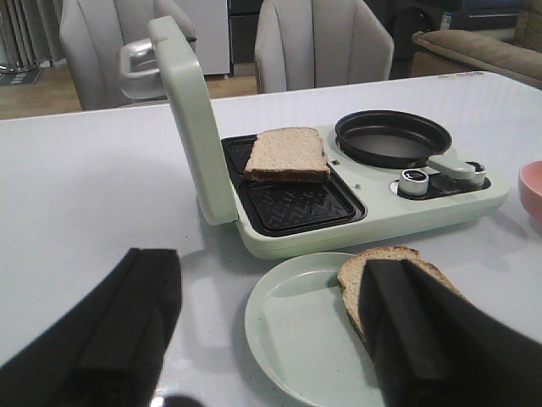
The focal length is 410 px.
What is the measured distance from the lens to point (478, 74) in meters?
1.11

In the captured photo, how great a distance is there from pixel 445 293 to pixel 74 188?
2.056ft

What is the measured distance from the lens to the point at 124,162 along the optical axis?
0.69m

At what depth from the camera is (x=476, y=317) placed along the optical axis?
0.08 meters

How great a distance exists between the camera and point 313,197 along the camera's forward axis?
50.7cm

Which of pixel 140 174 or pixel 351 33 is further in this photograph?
pixel 351 33

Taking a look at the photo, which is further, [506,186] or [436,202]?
[506,186]

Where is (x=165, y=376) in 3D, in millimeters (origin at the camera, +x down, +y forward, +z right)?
(166, 364, -92)

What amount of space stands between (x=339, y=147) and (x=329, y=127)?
77 mm

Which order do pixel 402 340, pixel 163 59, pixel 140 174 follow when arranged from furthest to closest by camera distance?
pixel 140 174 → pixel 163 59 → pixel 402 340

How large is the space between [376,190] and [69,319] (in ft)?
1.52

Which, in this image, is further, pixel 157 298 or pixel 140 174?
pixel 140 174

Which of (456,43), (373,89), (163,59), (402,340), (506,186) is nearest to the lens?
(402,340)

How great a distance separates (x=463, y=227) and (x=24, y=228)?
1.864ft

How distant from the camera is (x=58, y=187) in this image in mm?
623

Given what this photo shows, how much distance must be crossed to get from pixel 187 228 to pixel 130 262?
444mm

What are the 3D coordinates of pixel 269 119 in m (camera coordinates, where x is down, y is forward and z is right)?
(-0.134, 0.850, -0.004)

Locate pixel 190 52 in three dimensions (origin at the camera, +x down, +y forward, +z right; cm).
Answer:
(-11.4, 35.9, -7.0)

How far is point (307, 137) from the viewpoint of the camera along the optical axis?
595 mm

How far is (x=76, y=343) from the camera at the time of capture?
0.244 feet

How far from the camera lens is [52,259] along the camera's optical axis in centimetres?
49.2

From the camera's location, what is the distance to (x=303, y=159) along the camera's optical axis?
0.54m

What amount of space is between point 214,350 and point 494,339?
351 mm
